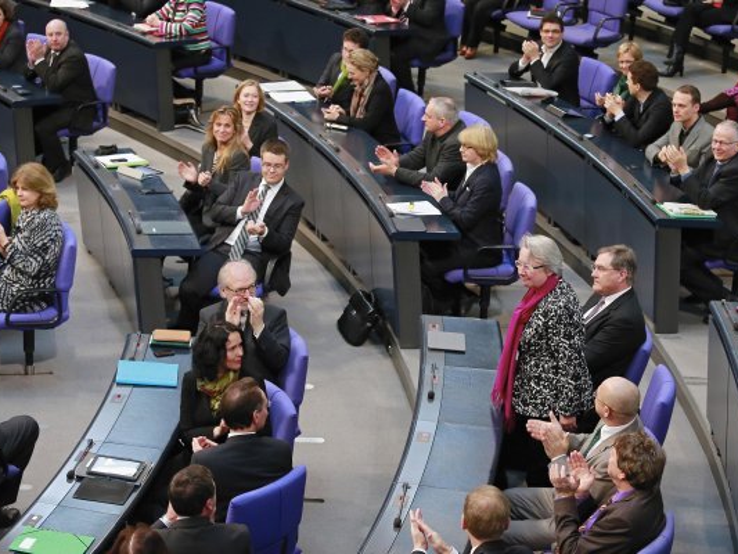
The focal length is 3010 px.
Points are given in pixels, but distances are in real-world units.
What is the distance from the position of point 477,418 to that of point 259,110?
6655 millimetres

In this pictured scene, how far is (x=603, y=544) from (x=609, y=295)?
3.50 metres

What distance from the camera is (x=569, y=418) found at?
13.7 m

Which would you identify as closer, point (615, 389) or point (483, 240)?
point (615, 389)

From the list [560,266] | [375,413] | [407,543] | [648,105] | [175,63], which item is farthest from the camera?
[175,63]

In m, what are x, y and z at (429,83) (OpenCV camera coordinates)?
(0.58, -1.83, 28.43)

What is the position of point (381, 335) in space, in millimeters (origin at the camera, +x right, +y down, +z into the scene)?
(76, 360, 18397)

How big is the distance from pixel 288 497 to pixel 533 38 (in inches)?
669

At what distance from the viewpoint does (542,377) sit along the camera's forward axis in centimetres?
1369

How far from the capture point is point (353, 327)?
59.8 ft

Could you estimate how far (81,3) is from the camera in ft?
89.9

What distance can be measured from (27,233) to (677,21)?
37.9 ft

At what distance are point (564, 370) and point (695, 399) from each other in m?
2.81

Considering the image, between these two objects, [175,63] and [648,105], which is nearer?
[648,105]

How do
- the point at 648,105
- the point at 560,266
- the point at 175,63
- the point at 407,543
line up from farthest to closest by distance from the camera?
the point at 175,63 > the point at 648,105 > the point at 560,266 > the point at 407,543

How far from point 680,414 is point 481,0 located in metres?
13.2

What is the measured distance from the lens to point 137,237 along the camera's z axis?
1737 cm

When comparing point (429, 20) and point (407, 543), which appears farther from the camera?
point (429, 20)

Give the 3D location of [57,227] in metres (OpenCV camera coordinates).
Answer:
(-1.75, -0.28, 16.88)

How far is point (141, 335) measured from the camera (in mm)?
15322

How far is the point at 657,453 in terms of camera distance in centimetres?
1136

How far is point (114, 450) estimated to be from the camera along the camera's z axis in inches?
516

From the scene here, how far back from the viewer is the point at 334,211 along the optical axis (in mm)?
20290
